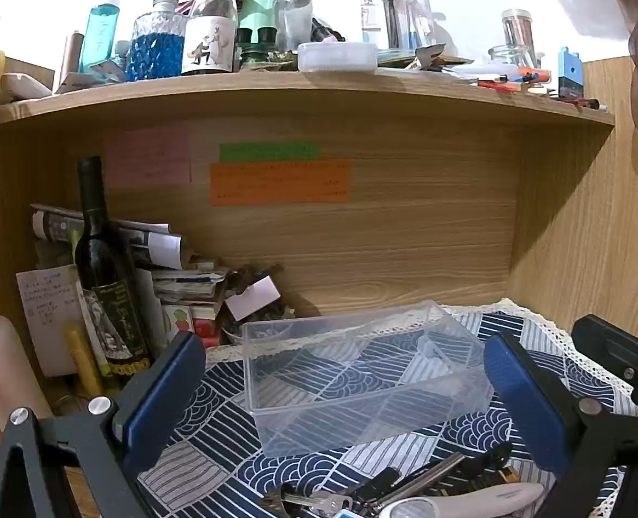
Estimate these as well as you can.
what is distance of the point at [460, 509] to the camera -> 19.0 cm
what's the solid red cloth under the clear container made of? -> the cloth isn't solid red, it's navy blue and white with a pattern, and i can't tell for sure what it's made of.
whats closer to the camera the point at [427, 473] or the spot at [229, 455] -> The point at [427, 473]
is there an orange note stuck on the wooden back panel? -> yes, there's an orange note on the back panel under the shelf.
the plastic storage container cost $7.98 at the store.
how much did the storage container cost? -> $7.98
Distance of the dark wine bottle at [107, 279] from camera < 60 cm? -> Yep
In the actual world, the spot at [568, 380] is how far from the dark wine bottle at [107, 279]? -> 57.6 cm
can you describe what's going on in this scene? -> a wooden desk nook has a curved shelf above it crowded with bottles and small items. below, an empty clear container sits on a patterned cloth, with a dark bottle and papers to the left and a pile of tools in front. black and blue gripper fingers reach in from both sides.
